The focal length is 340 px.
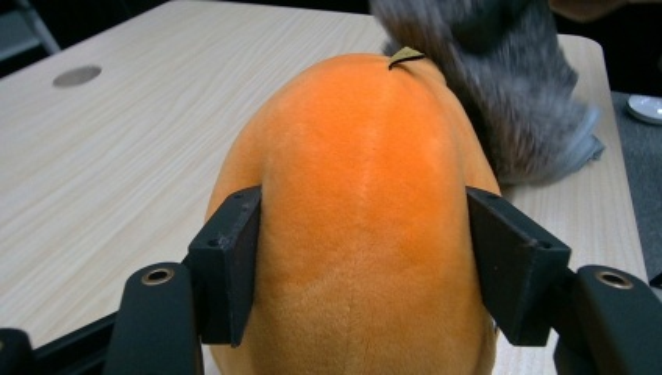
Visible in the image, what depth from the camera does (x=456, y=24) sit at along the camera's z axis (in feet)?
0.440

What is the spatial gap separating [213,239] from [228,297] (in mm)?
12

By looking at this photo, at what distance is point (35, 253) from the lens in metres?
0.208

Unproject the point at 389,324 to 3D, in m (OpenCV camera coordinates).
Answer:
(0.013, 0.029, 0.073)

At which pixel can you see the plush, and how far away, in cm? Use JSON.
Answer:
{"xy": [367, 211], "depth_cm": 7.8}

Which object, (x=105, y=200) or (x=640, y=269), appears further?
(x=105, y=200)

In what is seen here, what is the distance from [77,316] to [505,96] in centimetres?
23.7

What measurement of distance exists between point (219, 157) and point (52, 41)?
6.191ft

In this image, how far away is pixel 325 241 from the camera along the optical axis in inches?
3.08

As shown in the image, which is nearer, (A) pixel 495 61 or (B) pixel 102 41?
(A) pixel 495 61

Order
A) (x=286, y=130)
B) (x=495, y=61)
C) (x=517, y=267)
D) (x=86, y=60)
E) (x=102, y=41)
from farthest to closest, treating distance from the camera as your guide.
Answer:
(x=102, y=41) → (x=86, y=60) → (x=495, y=61) → (x=286, y=130) → (x=517, y=267)

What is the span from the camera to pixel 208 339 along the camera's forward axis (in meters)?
0.071

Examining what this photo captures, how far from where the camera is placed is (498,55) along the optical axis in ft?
0.470

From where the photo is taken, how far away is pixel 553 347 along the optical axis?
149 mm

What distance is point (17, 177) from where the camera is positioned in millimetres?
259

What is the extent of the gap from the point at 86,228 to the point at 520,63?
0.265 metres

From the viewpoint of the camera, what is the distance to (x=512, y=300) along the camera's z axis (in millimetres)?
69

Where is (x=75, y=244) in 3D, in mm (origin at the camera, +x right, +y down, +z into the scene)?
(-160, 36, 211)
